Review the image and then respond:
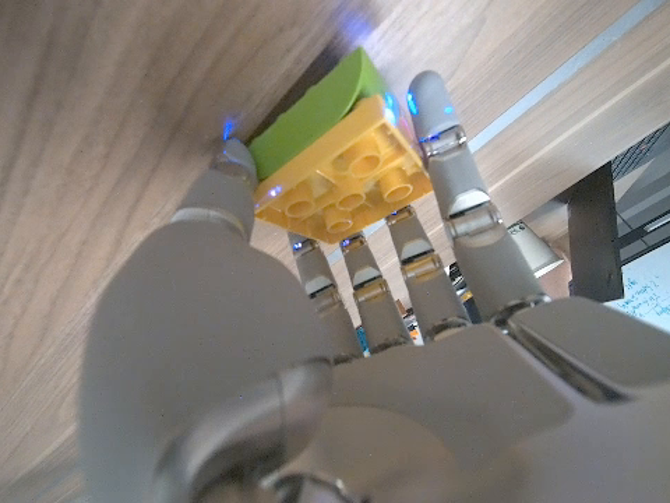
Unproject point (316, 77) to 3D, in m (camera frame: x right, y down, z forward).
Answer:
(-0.008, -0.065, 0.128)

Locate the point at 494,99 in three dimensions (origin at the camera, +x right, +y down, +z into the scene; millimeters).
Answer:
(96, -84, 199)

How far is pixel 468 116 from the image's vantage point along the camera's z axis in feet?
0.66

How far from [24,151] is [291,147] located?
0.09 m

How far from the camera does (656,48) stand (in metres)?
0.24

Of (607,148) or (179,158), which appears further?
(607,148)

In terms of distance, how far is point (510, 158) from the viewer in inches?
10.93

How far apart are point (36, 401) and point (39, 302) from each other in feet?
0.50

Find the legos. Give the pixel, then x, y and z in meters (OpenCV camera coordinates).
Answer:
(344,159), at (0.003, -0.030, 0.113)

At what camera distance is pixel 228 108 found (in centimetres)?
12.0

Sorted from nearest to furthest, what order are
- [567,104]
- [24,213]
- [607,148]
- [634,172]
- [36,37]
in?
[36,37]
[24,213]
[567,104]
[607,148]
[634,172]

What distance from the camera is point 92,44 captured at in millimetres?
86

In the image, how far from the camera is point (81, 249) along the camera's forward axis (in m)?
0.14

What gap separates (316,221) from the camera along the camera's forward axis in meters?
0.14

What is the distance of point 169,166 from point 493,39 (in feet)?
0.53

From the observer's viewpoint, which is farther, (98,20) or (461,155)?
(461,155)

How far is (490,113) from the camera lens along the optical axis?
0.21 meters

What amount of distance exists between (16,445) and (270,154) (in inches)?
15.93
